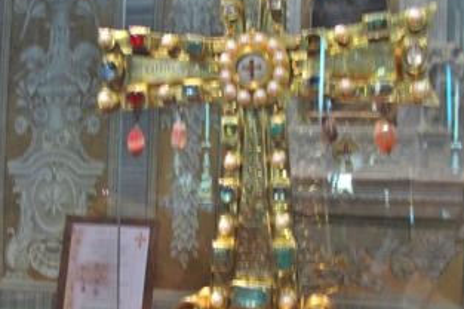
What's the 3D distance the cross upright shaft at (x=263, y=88) to the gold cross arm at (x=273, y=64) in centimetres? Round it. Don't use digits.
Two centimetres
Tell me how far it is between the gilded ornament at (x=263, y=262) and the surface at (x=366, y=225). Answer in centimetres. Round it. Don't use digits.
Twenty-three centimetres
Check whether the distance from the camera to the cross upright shaft exceeds 200 centimetres. Reply YES or NO.
NO
Need the farther of the surface at (x=366, y=225) and the gilded ornament from the camera.
The surface at (x=366, y=225)
Could you estimate how far the gold cross arm is from the camera in centimetres? Round it. Don't use digits.
Ninety-four centimetres
Depth-wise, which is further back, the surface at (x=236, y=263) or the surface at (x=52, y=266)?
The surface at (x=52, y=266)
What's the camera's distance to the surface at (x=445, y=196) in centimetres? Round it. Don't use digits.
One hundred sixteen centimetres
how far away is the surface at (x=445, y=196) from the surface at (x=52, y=266)
Answer in centimetres. Round it. Don't use digits.
Forty-nine centimetres
